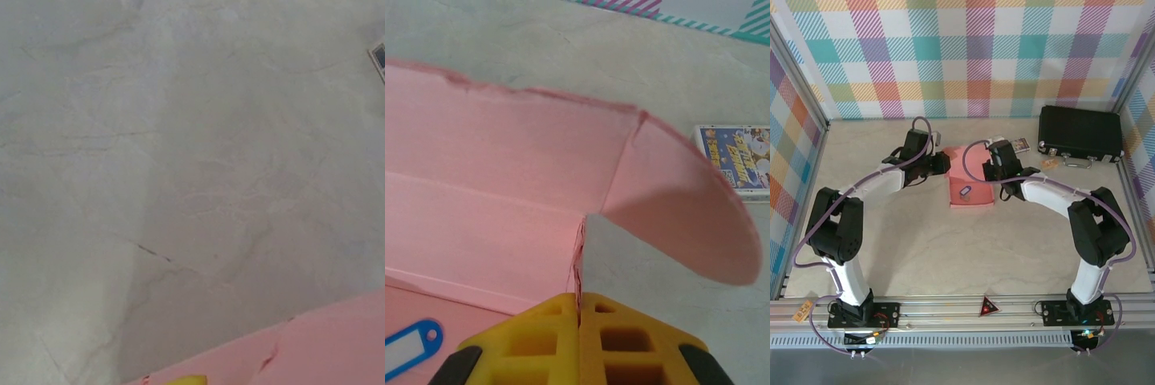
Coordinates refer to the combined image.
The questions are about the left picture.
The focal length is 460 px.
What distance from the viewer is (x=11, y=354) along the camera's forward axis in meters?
0.18

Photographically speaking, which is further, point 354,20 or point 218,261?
point 354,20

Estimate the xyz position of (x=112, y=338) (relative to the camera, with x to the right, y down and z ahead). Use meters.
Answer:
(-0.034, 0.063, 0.197)

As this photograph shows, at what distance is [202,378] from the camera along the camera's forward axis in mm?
84

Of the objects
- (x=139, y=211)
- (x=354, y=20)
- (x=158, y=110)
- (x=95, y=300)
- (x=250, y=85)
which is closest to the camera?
(x=95, y=300)

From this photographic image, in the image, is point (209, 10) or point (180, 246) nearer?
point (180, 246)

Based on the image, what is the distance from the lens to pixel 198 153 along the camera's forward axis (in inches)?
9.49

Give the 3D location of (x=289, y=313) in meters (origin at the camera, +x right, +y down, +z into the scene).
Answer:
(0.051, 0.063, 0.232)

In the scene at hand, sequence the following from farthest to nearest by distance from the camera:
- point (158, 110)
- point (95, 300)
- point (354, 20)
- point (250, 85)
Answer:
point (354, 20)
point (250, 85)
point (158, 110)
point (95, 300)

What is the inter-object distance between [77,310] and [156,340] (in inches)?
1.48

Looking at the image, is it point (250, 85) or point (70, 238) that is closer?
point (70, 238)

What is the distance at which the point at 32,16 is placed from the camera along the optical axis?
231 mm

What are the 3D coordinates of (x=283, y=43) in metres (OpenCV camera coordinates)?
(0.057, -0.092, 0.288)

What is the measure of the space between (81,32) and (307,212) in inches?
5.96

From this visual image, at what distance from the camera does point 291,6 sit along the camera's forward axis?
30.1cm

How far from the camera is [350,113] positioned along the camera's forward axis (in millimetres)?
292

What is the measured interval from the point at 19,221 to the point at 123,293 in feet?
0.18

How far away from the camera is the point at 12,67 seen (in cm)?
21.9

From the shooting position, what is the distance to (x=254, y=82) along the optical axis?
0.27 metres

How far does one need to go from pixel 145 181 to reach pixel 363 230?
135 millimetres

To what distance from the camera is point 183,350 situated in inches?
8.11

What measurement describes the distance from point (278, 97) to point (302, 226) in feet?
0.26

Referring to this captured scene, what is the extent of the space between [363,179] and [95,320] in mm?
181
